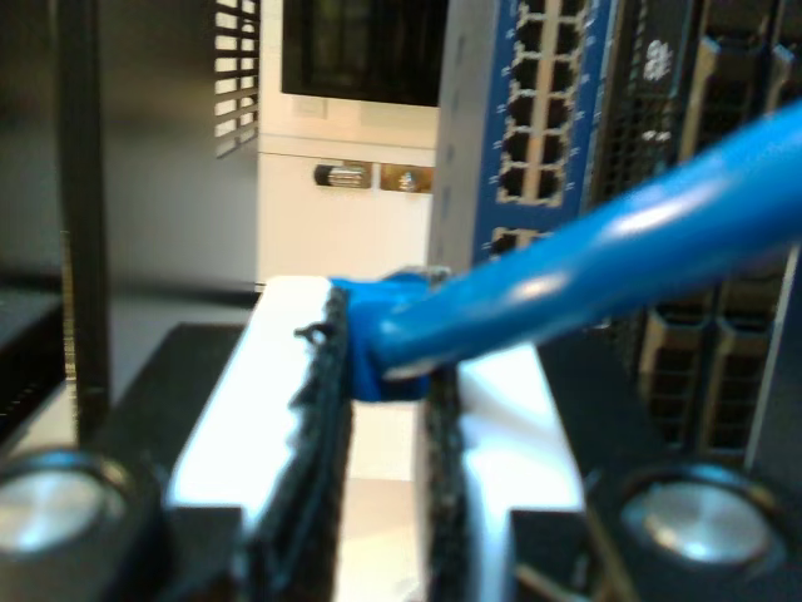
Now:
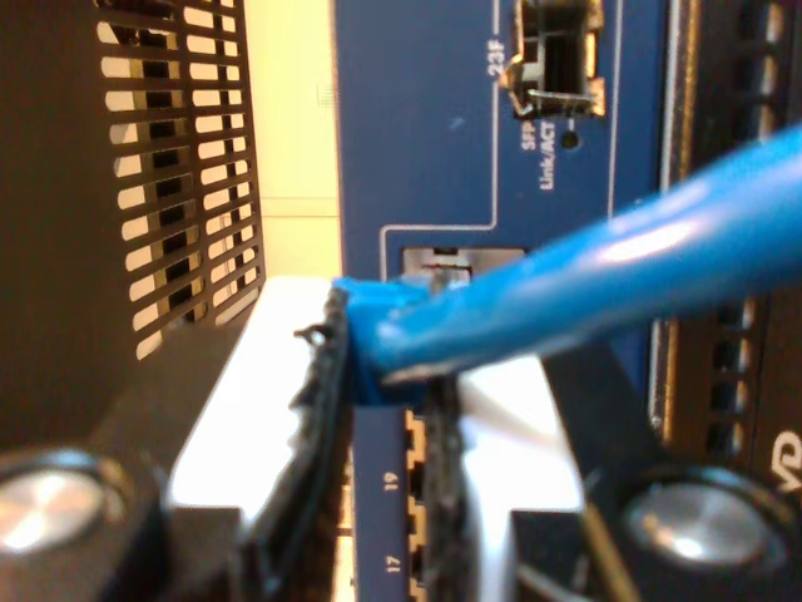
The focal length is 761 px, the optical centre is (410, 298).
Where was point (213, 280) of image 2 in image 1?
[243, 123]
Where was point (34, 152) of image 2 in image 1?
out of view
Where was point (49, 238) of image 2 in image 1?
[196, 47]
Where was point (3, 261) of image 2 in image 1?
[182, 52]
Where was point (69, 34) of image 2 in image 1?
out of view
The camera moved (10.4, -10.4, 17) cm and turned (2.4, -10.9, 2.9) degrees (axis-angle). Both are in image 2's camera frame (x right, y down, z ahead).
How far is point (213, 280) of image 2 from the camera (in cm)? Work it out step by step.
In image 1: (243, 123)
Lens distortion: small
Corrected for the turn = (243, 123) rotated by (-2.4, 10.9, -2.9) degrees = (384, 165)
Disparity in x = 384 - 213 = 171 px
Pixels from centre = 384 - 410 = -26 px
Depth = (focal length * move right - pixels from centre * move ahead) / disparity = (761 * 10.4 - (-26) * 17) / 171 = (7914.4 - (-442)) / 171 = 8356.4 / 171 = 48.9 cm
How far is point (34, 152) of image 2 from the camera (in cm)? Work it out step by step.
In image 1: out of view, so can't triangulate
Depth: about 30.9 cm
